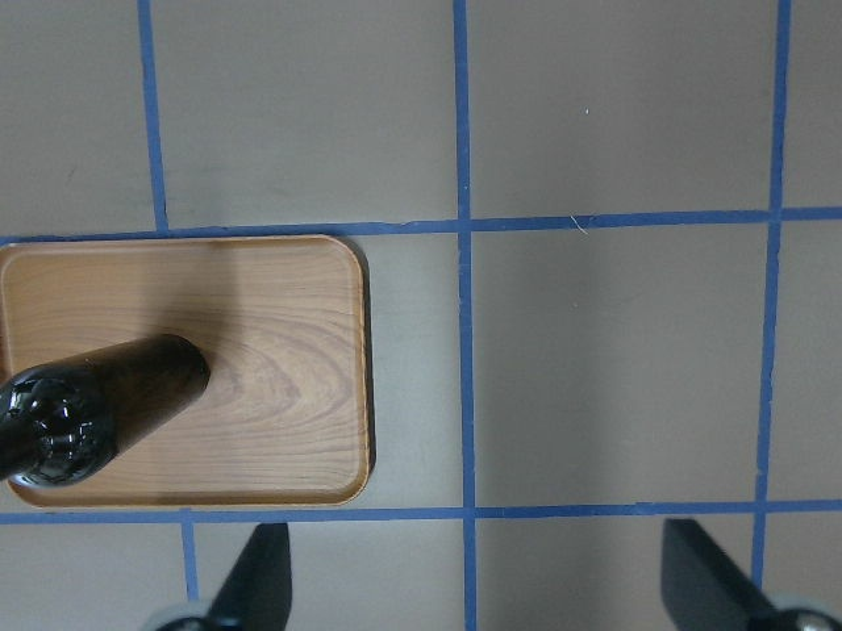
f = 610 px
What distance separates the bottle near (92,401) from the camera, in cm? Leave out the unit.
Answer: 35.2
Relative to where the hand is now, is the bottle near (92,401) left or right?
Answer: left
